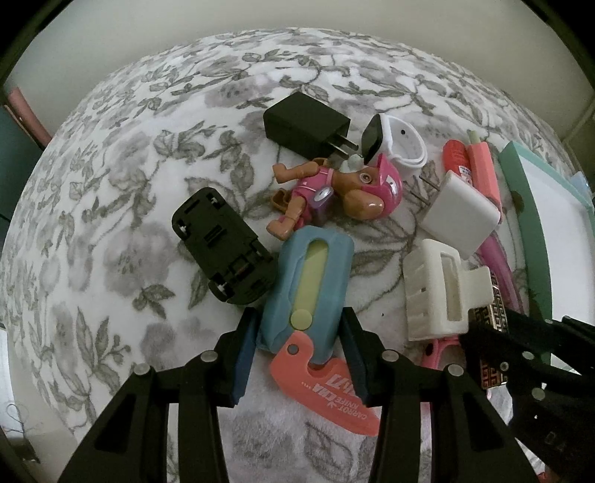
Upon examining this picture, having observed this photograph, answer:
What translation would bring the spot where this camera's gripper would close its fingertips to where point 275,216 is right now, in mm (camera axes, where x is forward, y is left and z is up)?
(12, 13, 59)

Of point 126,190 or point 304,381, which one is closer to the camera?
point 304,381

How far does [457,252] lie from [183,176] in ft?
0.647

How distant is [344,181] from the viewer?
117 mm

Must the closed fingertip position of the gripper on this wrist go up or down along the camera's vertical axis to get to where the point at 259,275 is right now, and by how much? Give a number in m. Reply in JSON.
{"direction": "up", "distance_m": 0.025}

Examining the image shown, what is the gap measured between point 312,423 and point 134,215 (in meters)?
0.194

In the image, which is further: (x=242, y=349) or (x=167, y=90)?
(x=167, y=90)

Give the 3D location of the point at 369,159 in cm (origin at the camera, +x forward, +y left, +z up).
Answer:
(14.2, -5.0, 6.6)

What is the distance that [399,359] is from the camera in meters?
0.073

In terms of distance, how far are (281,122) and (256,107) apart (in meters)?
0.069

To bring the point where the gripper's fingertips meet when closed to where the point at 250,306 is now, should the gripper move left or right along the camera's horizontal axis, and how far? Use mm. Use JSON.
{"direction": "left", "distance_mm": 26}

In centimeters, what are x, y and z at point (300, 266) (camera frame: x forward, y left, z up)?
(11.5, -0.2, -0.6)

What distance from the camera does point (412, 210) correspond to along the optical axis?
0.141 metres

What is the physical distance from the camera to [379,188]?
0.362ft

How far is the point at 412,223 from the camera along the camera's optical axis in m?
0.138

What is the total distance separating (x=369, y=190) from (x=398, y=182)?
0.77 inches

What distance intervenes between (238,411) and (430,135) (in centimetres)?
26.3

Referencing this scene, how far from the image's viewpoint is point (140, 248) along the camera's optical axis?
140mm

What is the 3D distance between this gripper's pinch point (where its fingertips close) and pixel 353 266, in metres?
0.044

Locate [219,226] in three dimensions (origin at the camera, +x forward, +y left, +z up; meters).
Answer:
(0.115, 0.040, 0.015)

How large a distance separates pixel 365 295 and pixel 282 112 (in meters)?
0.133

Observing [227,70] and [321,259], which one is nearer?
[321,259]

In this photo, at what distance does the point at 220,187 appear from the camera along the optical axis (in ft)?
0.496

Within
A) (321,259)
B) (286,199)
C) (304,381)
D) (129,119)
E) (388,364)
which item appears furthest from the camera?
(129,119)

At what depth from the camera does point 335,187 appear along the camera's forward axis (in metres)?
0.121

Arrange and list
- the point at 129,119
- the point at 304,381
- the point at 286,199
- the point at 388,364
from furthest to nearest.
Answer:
the point at 129,119
the point at 286,199
the point at 304,381
the point at 388,364

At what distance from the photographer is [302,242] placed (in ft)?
0.386
